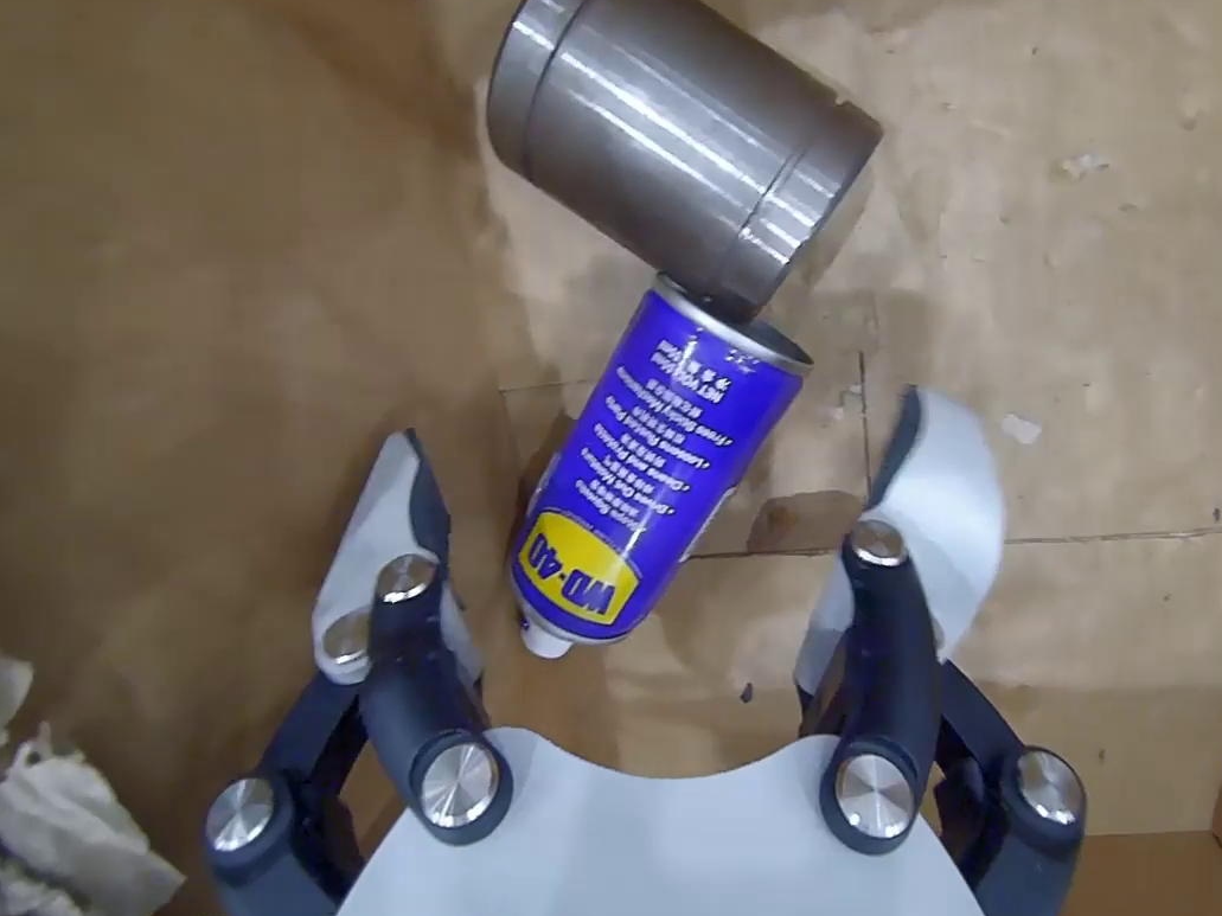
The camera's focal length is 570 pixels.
How long is the grey metal cylinder at [632, 104] from one end to the other in centimetres? Round it. Format: JSON -> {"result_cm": 7}
Quick check: width of the grey metal cylinder at [632, 104] in centimetres? Round it. Format: JSON -> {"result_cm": 5}
How far is it from the grey metal cylinder at [632, 104] over to the blue spray can at [690, 395] in centimetres? Round it. Format: JSON -> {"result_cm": 6}
